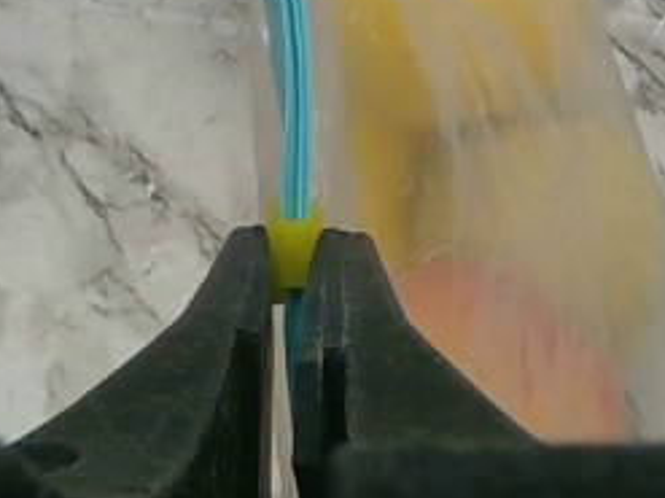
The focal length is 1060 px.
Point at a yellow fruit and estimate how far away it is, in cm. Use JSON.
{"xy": [550, 203], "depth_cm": 36.7}
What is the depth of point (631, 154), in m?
0.374
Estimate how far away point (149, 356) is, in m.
0.096
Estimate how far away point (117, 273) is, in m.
0.380
